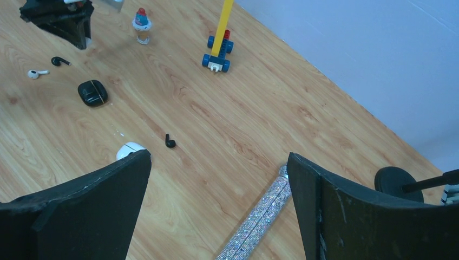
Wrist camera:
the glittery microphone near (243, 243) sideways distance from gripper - 0.031 metres right
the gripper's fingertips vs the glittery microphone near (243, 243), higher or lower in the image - higher
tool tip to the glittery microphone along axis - 0.012 metres
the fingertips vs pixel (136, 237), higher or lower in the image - higher
